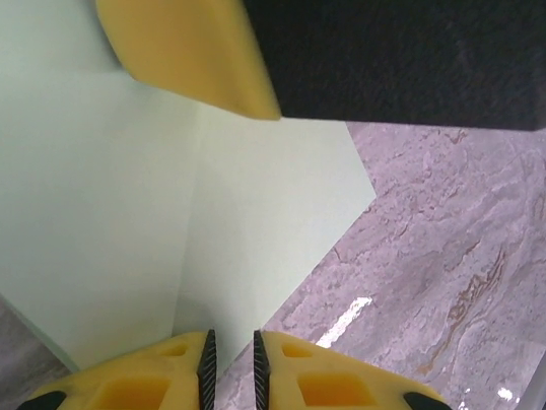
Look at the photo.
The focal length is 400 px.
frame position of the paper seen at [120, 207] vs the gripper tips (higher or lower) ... Higher
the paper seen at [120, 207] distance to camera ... 8 cm
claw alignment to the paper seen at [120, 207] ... Left: 2 cm; up: 4 cm
